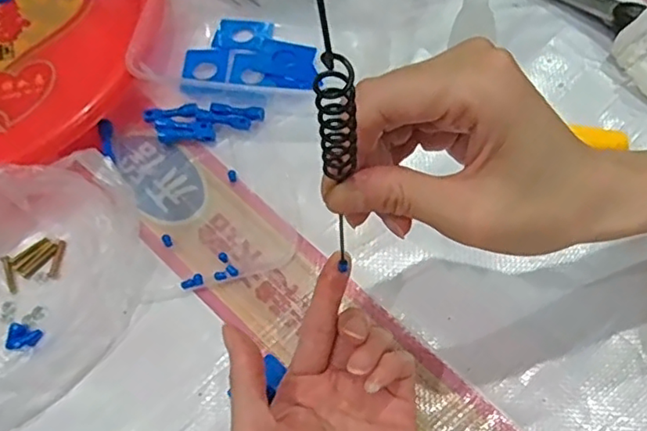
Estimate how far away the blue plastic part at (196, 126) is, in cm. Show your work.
Edges: (144, 121), (264, 116)
Real span ≈ 8.3 cm
Apparent span = √((264 - 144)² + (121 - 116)²) = 120 px
Focal length ≈ 590 px
Distance = focal length × real span / apparent span = 590 × 8.3 / 120 = 40.8 cm
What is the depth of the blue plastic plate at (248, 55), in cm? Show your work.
Edges: (186, 52), (316, 59)
Real span ≈ 9.5 cm
Apparent span = √((316 - 186)² + (59 - 52)²) = 130 px
Distance = focal length × real span / apparent span = 590 × 9.5 / 130 = 43.1 cm
